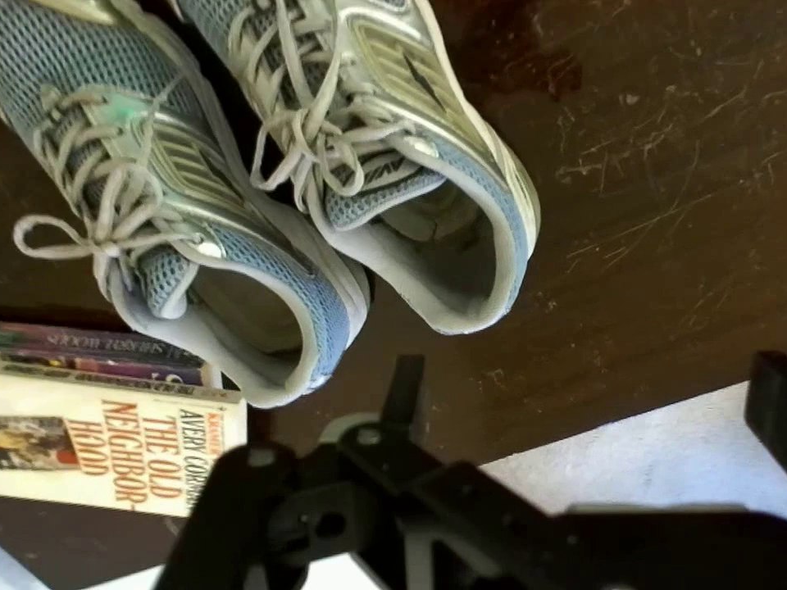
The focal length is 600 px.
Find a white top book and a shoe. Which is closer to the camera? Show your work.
White top book: pixel (90, 439), depth ≈ 40.9 cm
Shoe: pixel (247, 293), depth ≈ 36.4 cm
Compare the depths: 36.4 < 40.9
Answer: shoe
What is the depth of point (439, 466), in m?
0.10
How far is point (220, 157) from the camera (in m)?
0.32
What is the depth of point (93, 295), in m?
0.41
